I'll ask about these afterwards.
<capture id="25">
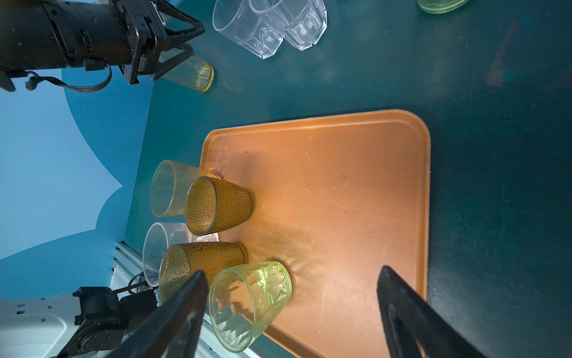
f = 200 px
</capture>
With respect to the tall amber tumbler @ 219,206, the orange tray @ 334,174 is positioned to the right in the frame.
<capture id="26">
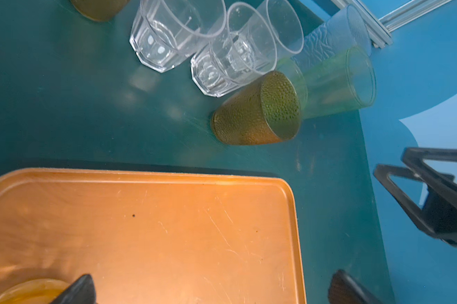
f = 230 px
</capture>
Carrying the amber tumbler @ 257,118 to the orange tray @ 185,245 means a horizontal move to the left in the frame.
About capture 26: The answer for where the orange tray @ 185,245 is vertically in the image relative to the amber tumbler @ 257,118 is down.
